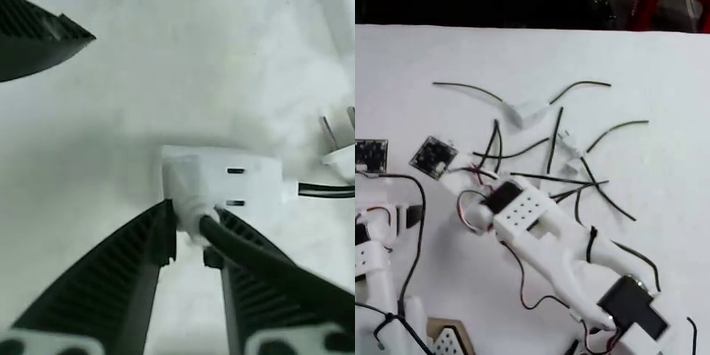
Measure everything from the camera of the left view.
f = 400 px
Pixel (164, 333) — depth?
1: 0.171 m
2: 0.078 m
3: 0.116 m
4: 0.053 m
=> 1
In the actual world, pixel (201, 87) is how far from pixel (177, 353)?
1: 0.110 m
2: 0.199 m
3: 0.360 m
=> 1
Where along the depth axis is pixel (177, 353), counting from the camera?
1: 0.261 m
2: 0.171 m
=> 2
